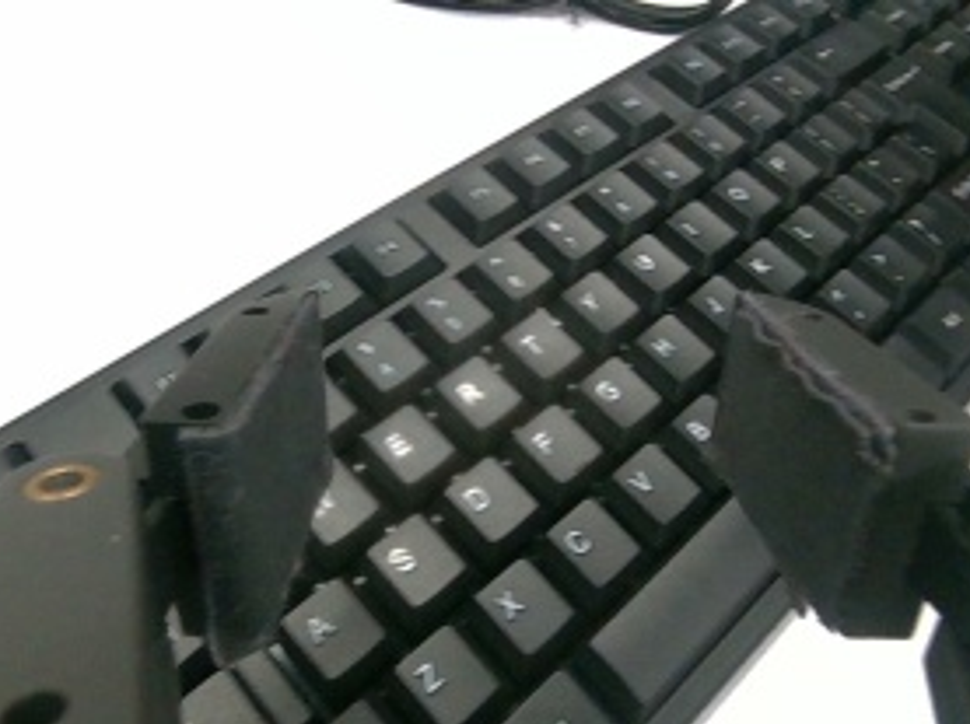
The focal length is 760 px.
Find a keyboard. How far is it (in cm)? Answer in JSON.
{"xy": [884, 162], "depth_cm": 20.7}
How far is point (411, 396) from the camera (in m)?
0.159
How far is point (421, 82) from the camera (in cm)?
23.5
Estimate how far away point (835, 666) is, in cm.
15.8
